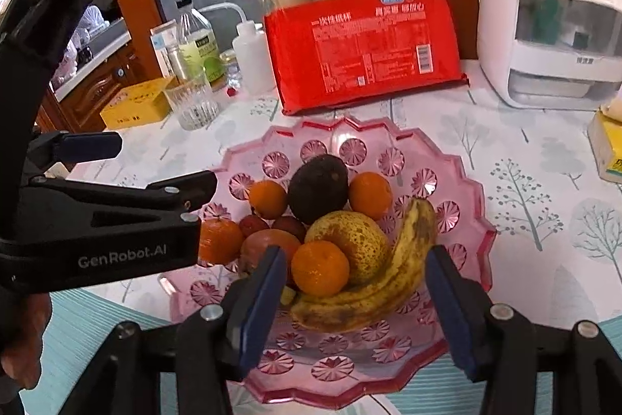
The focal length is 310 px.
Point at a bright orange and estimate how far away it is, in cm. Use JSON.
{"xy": [318, 264], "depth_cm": 20.1}
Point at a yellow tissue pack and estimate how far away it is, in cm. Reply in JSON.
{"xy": [141, 103], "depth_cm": 48.6}
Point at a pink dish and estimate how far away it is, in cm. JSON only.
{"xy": [318, 369], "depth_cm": 17.3}
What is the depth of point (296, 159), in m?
0.332
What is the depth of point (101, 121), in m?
1.118
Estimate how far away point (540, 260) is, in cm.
25.7
